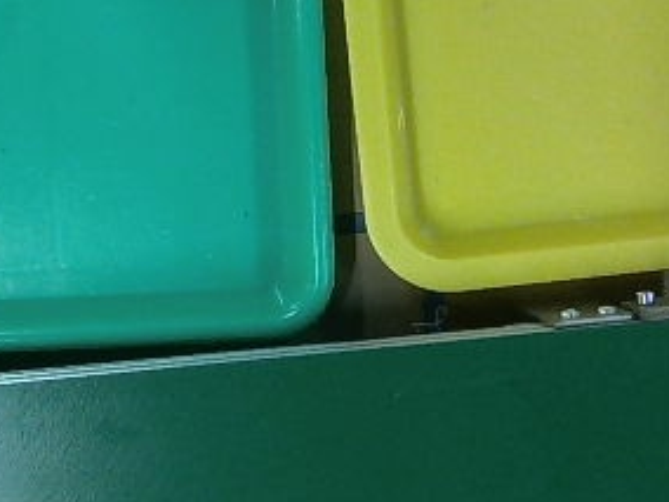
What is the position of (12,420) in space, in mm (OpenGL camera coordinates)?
(-130, -69, -434)

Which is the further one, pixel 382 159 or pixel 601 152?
pixel 601 152

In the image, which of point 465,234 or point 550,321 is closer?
point 550,321

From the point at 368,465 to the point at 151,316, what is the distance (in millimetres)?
120

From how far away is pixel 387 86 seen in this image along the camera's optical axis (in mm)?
480

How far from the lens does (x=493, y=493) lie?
448 millimetres

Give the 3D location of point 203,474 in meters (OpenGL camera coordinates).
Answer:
(-0.053, -0.091, -0.441)

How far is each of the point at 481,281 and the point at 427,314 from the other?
4.1 cm

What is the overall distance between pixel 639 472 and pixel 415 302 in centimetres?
12.2

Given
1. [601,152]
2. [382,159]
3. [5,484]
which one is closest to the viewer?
[5,484]

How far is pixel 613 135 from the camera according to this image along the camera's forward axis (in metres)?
0.510

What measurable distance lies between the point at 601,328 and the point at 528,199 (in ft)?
0.282

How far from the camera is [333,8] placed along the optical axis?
49.6 centimetres

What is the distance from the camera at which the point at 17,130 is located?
0.493m

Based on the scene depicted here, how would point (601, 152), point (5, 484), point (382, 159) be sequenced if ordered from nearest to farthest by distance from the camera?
1. point (5, 484)
2. point (382, 159)
3. point (601, 152)

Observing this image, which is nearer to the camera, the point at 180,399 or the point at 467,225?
the point at 180,399

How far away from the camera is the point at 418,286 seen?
0.511m

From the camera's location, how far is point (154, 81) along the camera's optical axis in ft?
1.624

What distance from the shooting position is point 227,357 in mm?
439

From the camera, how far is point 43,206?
1.628 ft

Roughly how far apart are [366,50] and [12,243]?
0.601 feet

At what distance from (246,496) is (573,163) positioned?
211 millimetres

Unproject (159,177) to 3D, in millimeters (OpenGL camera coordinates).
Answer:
(-81, 34, -499)
